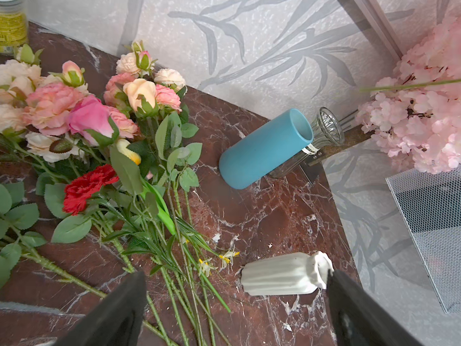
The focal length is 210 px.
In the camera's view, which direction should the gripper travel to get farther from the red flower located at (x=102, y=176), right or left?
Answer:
right
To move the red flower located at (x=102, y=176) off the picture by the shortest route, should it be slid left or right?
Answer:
left
